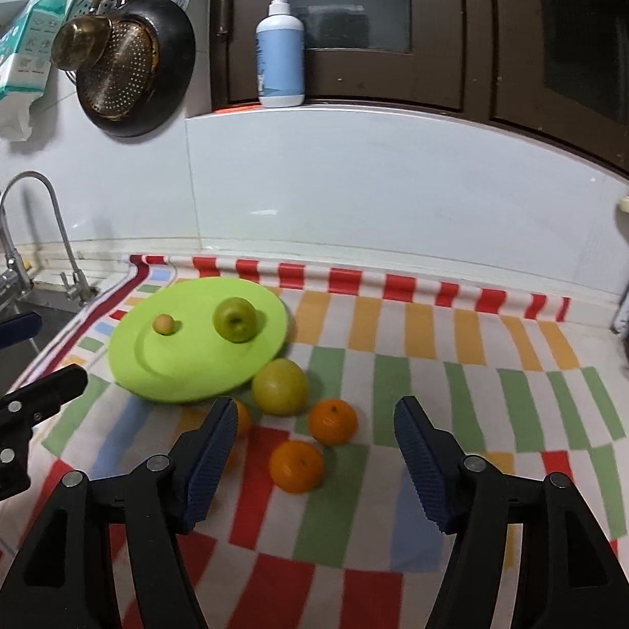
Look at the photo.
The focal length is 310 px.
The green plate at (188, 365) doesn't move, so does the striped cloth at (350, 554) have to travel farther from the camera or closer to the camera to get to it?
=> farther
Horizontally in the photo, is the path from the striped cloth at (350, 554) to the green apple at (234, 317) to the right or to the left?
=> left
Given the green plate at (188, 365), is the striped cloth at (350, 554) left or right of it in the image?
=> right
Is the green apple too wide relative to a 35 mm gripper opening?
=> yes
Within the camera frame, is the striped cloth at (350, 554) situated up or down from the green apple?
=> down
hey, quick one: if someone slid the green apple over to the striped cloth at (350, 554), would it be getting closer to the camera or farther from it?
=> closer
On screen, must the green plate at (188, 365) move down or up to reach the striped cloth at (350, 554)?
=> down
